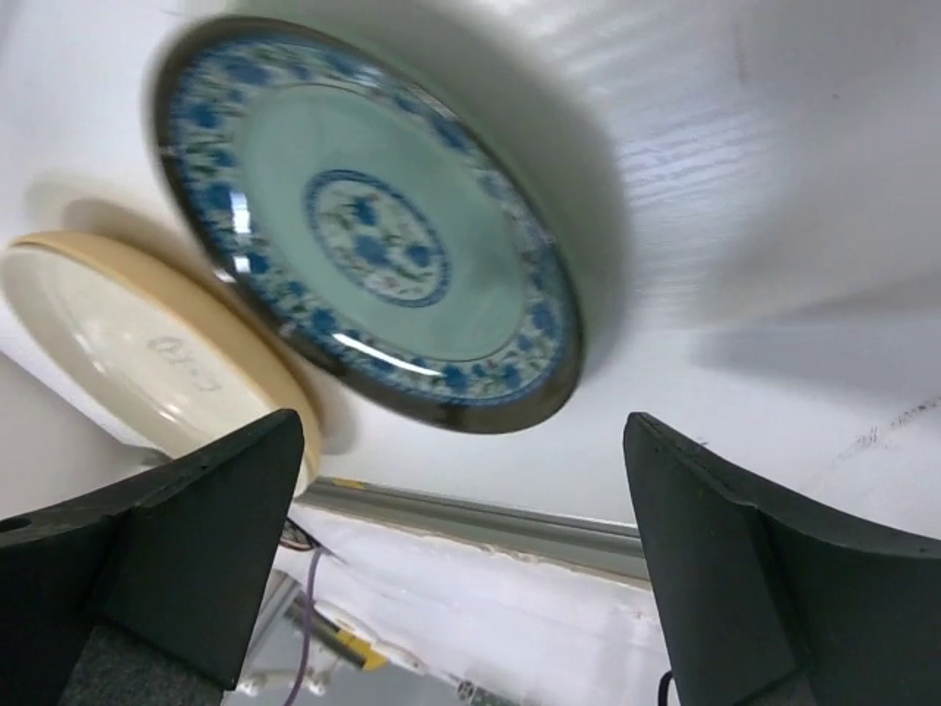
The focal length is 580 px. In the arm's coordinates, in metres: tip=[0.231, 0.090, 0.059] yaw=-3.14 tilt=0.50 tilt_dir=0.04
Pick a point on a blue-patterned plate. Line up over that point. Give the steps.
Blue-patterned plate: pixel (368, 227)
Where the gripper would land: (530, 319)
Gap right in the image ~ -0.057 m
Gap up in the image ~ 0.012 m
Image right, in the arm's axes = (cos(yaw), sin(yaw)) = (cos(-3.14), sin(-3.14)) = (-1.000, -0.002)
Image up, in the arm's axes = (-sin(yaw), cos(yaw)) = (0.002, -1.000)
Move = gap right * image right + gap up * image up = -0.057 * (-1.000, -0.002) + 0.012 * (0.002, -1.000) = (0.057, -0.012) m
Goal = tip + move = (0.231, 0.090) + (0.057, -0.012) = (0.288, 0.078) m
Distance to move = sqrt(0.057**2 + (-0.012)**2) = 0.058 m
Lined up before moving (within 0.02 m)? 0.058 >= 0.02, so no
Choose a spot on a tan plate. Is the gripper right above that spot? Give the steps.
Tan plate: pixel (138, 334)
Where the gripper would land: (530, 319)
Gap right in the image ~ -0.229 m
Gap up in the image ~ -0.118 m
Image right, in the arm's axes = (cos(yaw), sin(yaw)) = (cos(-3.14), sin(-3.14)) = (-1.000, -0.002)
Image up, in the arm's axes = (-sin(yaw), cos(yaw)) = (0.002, -1.000)
Move = gap right * image right + gap up * image up = -0.229 * (-1.000, -0.002) + (-0.118) * (0.002, -1.000) = (0.229, 0.118) m
Goal = tip + move = (0.231, 0.090) + (0.229, 0.118) = (0.460, 0.208) m
Distance to move = sqrt(0.229**2 + 0.118**2) = 0.258 m
Lined up (within 0.02 m)? 0.258 >= 0.02, so no
